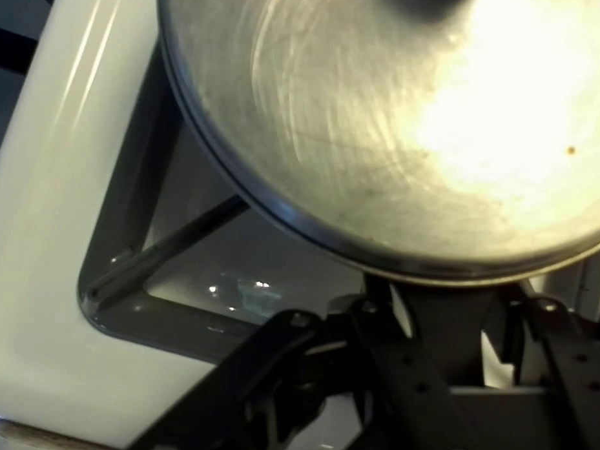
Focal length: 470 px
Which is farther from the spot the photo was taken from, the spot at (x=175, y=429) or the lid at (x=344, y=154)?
the lid at (x=344, y=154)

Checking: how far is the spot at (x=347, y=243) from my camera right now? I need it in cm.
roughly 11.4 cm

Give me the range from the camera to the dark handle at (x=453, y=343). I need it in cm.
roughly 12.5 cm

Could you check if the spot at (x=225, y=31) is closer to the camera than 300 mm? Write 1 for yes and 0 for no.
1

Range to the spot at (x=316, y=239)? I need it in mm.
roughly 120 mm

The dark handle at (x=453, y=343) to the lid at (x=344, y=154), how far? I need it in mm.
roughly 59 mm

